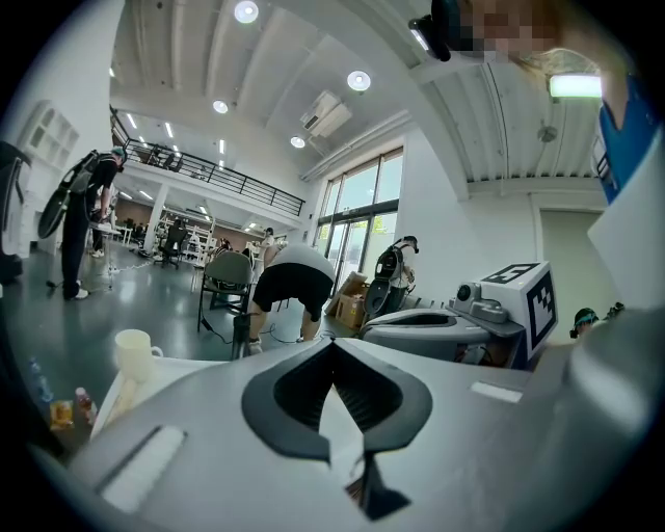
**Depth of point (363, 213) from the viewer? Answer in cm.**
416.0

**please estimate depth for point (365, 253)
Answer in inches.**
152.5

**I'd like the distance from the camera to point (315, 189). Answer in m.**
6.175

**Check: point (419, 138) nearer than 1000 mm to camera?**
no

